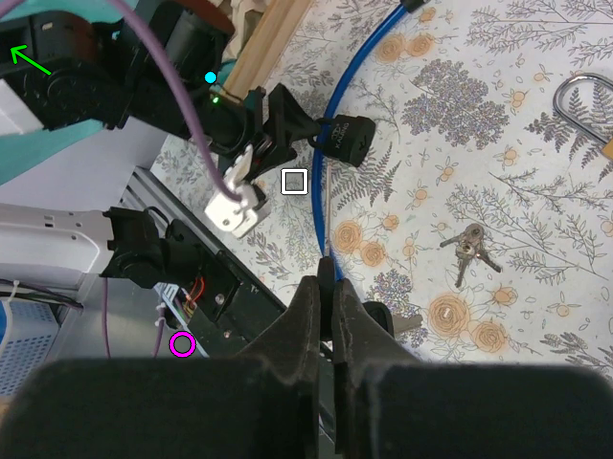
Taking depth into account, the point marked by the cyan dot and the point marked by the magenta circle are 40.3 cm apart.
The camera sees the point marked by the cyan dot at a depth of 37.0 cm.
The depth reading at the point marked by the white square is 55.2 cm.
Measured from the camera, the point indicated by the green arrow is 31.8 cm away.
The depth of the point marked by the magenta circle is 61.7 cm.
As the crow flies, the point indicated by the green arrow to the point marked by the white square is 31.6 cm.
